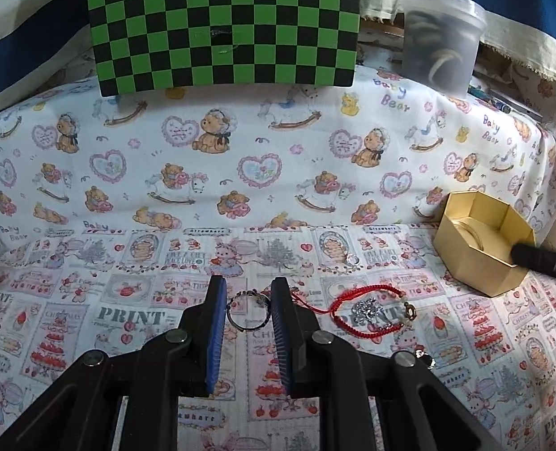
depth from camera for the surface at column 427, row 255
Answer in inches. Write numbers in words.
Answer:
ten inches
what's the real distance the surface at column 462, row 135 to the surface at column 427, row 255
Answer in inches. Write numbers in words.
Answer:
five inches
Say the depth of the surface at column 79, row 347. Answer in inches. Write numbers in words.
Answer:
six inches
Need the farther of the surface at column 100, row 225 and the surface at column 417, row 106 from the camera.
Answer:
the surface at column 100, row 225
Between the surface at column 79, row 347 and the surface at column 87, row 249, what's the distance, in inches? Write numbers in words.
Answer:
four inches
